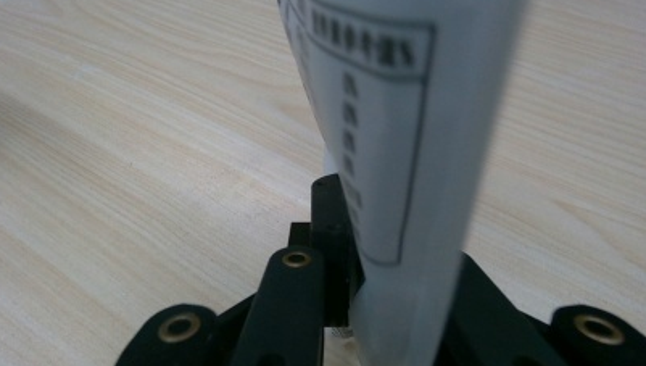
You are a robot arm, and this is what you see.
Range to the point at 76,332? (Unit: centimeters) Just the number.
13.1
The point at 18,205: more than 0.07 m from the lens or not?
Yes
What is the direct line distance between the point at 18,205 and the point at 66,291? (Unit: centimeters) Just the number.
5.6
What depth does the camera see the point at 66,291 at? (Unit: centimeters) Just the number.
14.0
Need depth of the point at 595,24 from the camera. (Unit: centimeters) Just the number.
28.5
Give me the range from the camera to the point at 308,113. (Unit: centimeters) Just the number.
20.6
